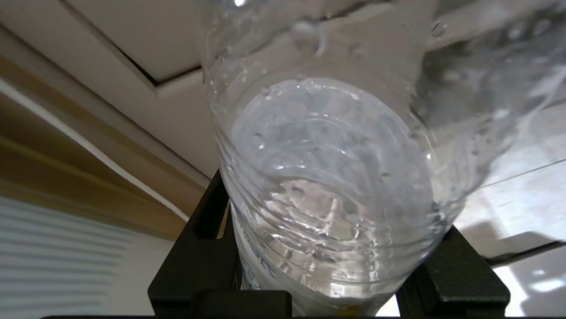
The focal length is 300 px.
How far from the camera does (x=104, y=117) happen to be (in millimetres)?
307

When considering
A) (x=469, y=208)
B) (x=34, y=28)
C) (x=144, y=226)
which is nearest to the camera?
(x=34, y=28)

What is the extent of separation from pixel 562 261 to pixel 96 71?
25.92 inches

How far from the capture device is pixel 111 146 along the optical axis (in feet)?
1.030

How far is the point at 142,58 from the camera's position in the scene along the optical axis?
28.9 centimetres

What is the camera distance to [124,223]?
39.1cm

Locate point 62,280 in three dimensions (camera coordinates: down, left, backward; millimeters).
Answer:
(121, 222, -290)

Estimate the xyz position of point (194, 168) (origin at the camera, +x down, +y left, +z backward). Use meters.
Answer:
(0.016, 0.148, -0.487)

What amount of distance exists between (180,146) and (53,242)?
0.599 ft

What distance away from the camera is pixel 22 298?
0.251 metres

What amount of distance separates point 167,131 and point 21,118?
155mm

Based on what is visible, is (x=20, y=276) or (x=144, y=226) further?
(x=144, y=226)

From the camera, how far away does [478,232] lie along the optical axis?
0.683 m

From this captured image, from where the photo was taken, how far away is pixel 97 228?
0.355 meters

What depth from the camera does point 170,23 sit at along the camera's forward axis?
0.867 ft

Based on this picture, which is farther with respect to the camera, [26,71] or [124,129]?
[124,129]

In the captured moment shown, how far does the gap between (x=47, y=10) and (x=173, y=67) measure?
11.2 cm
